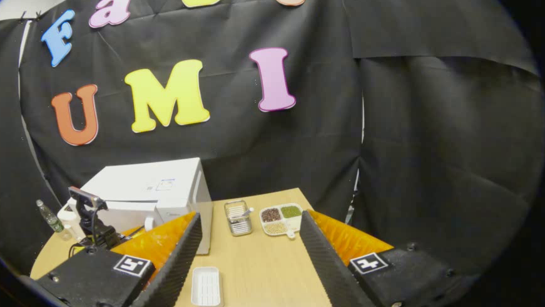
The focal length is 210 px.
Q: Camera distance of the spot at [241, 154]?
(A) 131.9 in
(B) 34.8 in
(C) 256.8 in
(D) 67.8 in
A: (B) 34.8 in
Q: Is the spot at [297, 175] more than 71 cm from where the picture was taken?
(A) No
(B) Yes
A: (B) Yes
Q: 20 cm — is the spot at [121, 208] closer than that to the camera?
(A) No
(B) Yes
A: (A) No
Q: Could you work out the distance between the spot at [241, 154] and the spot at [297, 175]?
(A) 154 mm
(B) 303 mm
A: (B) 303 mm
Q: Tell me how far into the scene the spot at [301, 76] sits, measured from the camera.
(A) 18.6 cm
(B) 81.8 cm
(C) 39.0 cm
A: (B) 81.8 cm
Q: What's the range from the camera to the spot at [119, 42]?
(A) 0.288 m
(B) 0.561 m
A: (B) 0.561 m
